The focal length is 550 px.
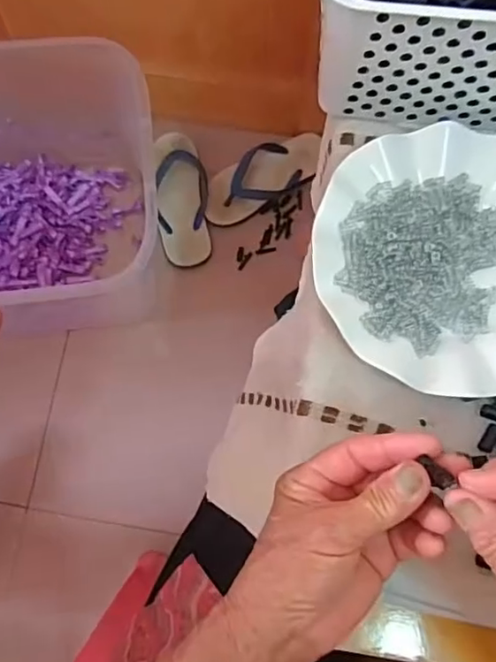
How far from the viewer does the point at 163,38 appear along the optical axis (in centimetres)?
78.2

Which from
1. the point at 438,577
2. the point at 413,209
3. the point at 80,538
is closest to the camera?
the point at 438,577

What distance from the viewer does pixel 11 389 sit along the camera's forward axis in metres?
0.821

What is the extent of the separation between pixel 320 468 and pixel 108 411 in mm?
620

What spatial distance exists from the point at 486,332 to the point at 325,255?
0.117 m

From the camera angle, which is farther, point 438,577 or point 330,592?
point 438,577

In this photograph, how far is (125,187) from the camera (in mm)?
929

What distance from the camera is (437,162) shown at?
0.396 meters

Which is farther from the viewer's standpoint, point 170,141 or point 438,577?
point 170,141

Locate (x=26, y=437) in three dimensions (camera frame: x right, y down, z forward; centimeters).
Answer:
(-34.1, 16.4, 82.1)

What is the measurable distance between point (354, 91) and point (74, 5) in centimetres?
54.6

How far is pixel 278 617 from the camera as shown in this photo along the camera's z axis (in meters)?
0.270

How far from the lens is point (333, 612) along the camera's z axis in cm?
28.3

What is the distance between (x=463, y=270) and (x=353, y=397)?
11.6 cm

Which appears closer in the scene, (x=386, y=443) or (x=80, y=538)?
(x=386, y=443)

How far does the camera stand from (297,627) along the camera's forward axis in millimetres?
269

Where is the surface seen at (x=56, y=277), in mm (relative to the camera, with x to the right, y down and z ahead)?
(-308, -85, 866)

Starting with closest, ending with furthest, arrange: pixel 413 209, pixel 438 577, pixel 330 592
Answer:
pixel 330 592
pixel 438 577
pixel 413 209

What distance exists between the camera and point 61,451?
83.8 cm

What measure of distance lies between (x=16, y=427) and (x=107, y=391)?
5.79 inches

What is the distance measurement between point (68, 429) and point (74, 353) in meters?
0.121

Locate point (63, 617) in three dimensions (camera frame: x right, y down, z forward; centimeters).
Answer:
(-27.6, 42.8, 78.7)

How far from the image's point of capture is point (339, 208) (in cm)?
37.8
